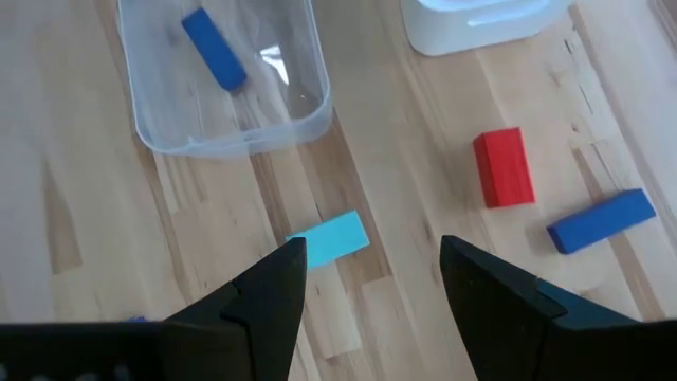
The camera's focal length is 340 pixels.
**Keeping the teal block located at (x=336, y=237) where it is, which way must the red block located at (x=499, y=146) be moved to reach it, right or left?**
left

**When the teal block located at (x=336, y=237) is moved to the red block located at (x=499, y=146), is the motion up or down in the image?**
up

